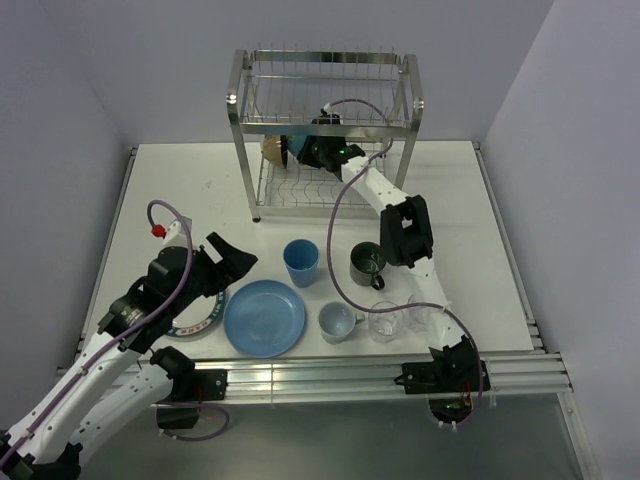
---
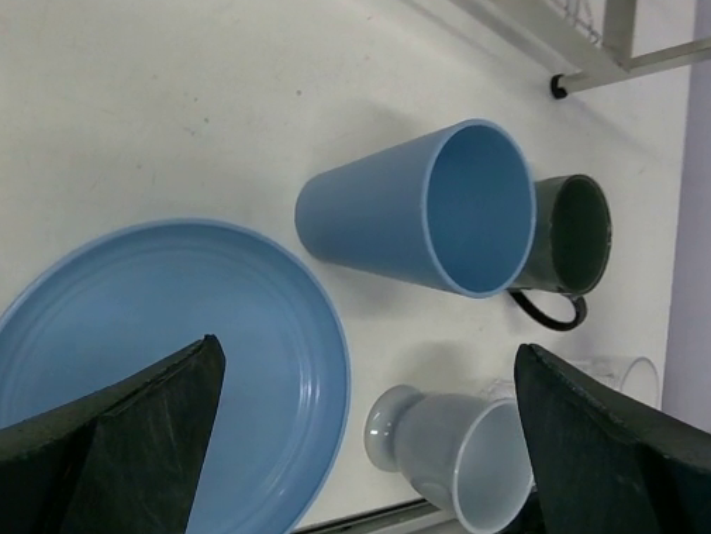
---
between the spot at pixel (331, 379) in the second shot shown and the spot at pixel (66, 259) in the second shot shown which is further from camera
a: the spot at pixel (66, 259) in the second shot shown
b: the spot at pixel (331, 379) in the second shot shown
b
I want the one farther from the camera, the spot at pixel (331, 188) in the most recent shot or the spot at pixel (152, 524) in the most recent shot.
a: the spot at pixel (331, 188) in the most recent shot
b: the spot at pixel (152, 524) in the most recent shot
a
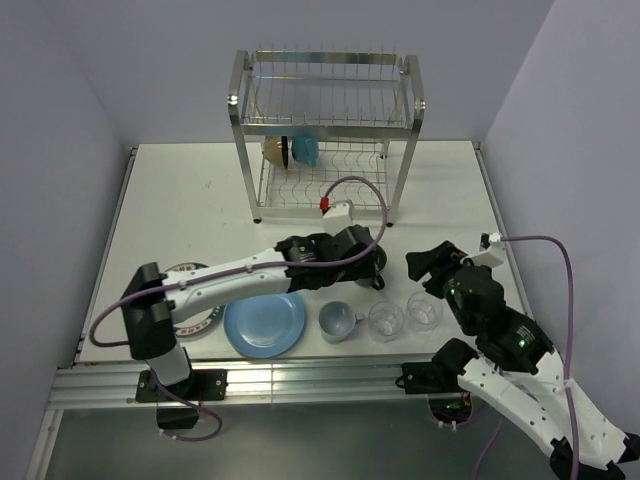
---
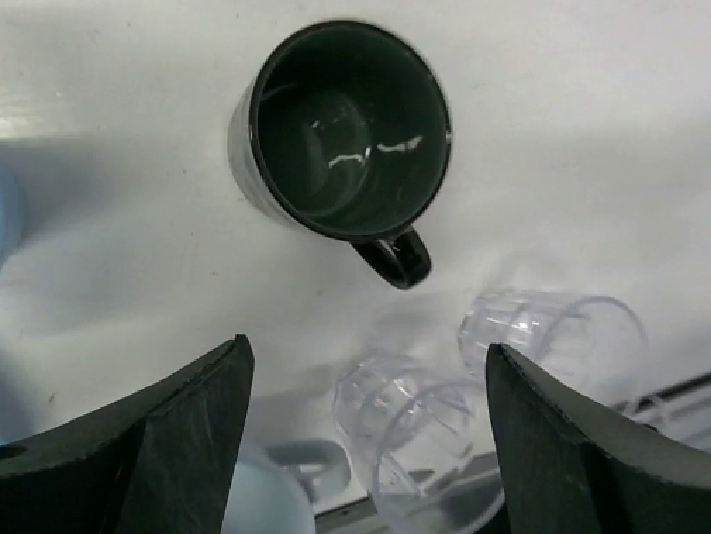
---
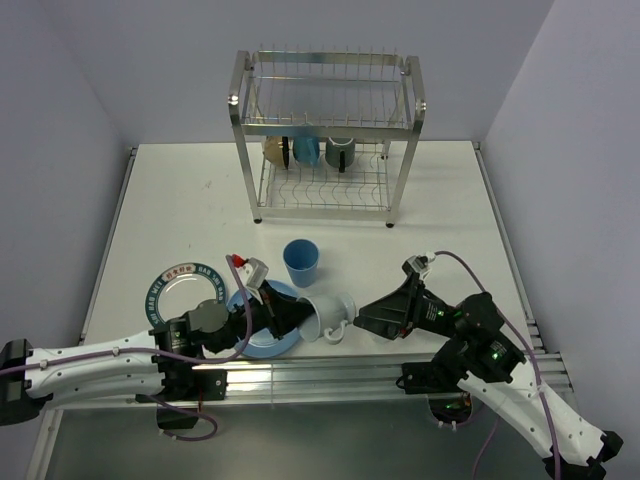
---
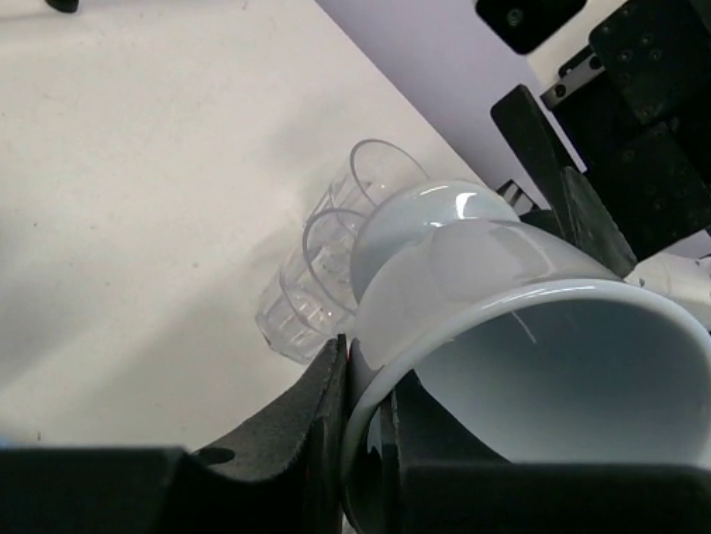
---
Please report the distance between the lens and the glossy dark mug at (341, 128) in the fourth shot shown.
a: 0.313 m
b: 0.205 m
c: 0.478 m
a
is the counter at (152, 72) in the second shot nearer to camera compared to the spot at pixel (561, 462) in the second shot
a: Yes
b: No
b
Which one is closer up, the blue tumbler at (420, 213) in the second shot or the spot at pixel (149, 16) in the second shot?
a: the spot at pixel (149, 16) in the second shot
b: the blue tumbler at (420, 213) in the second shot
b
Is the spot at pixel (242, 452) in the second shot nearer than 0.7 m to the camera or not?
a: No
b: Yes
b
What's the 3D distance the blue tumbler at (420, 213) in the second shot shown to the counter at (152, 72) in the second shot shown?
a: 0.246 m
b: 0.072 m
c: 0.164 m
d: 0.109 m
c
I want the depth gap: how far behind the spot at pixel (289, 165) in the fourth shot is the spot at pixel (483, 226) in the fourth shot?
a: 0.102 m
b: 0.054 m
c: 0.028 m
b
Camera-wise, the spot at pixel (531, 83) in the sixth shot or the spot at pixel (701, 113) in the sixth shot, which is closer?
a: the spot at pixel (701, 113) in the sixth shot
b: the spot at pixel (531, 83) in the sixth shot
a
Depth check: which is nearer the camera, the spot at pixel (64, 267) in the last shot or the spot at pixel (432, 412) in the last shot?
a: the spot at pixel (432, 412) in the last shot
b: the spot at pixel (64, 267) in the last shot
a
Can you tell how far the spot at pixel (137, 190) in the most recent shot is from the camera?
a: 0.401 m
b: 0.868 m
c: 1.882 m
a
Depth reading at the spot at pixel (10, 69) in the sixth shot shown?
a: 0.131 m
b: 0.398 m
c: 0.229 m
b
